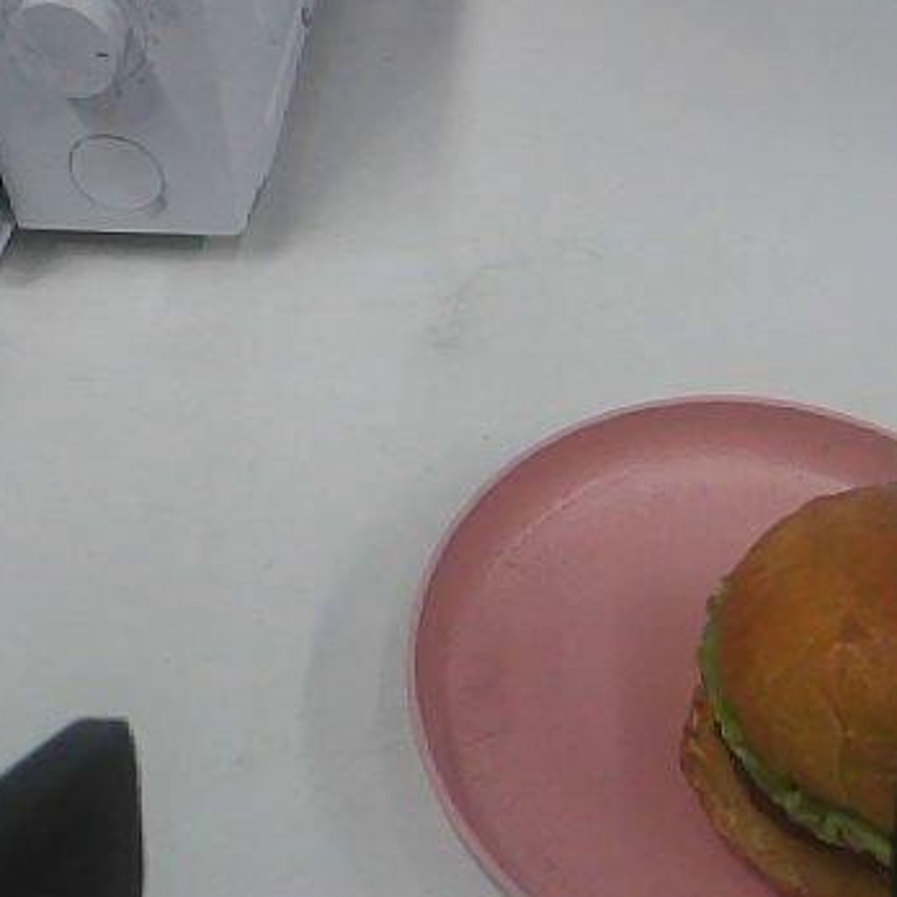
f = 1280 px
Prompt: If the gripper moves 90 cm in the direction it points, is it still short of the knob near (70, 32), or not? Write 1 for yes and 0 for no.
Response: 0

Prompt: How far does the hand have to reach forward to get level with the burger near (885, 607)? A rough figure will do.
Response: I'd say 17 cm.

Prompt: Test item: indicate whether the knob near (70, 32) is located left or right of the gripper.
Response: Left, that's it.

Prompt: How far do I shift left or right to line up with the burger near (885, 607)? A rough figure will do.
Response: Maybe 9 cm to the right.

Prompt: Operator question: is the round pink plate near (576, 573) to the gripper's left in this view? Write 1 for yes and 0 for no.
Response: 0

Prompt: What advance is still needed to bring the fingertips level with the round pink plate near (576, 573)? A rough figure will do.
Response: Looks like 29 cm.

